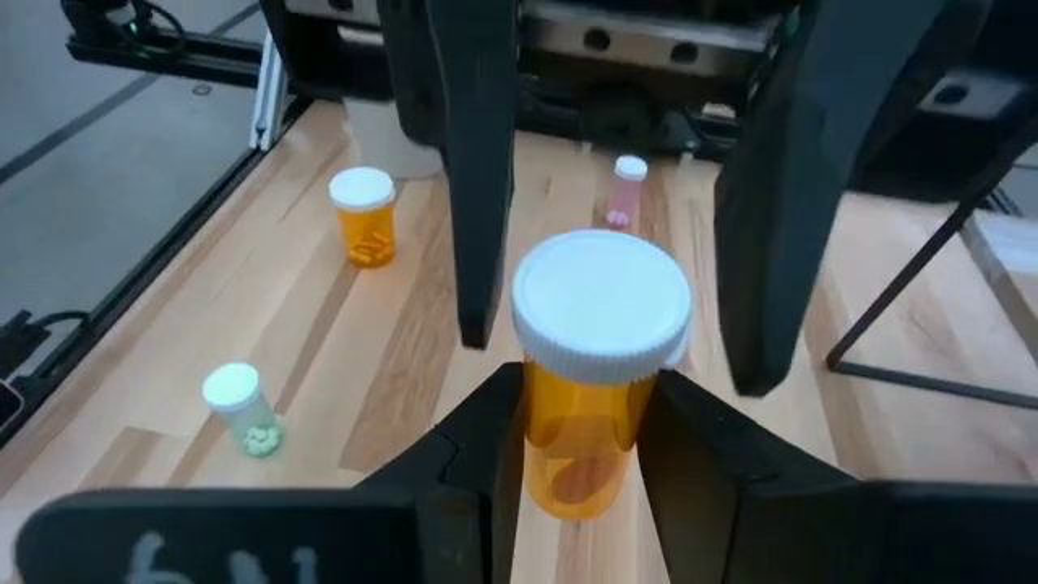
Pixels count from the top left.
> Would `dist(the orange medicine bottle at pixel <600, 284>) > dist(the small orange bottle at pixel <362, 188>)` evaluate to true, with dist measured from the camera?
no
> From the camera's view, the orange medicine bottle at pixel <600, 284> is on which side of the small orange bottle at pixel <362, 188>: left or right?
right
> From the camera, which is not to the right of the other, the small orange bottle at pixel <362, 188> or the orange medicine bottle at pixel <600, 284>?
the small orange bottle
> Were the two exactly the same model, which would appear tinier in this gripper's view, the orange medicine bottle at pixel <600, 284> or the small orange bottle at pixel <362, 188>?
the small orange bottle
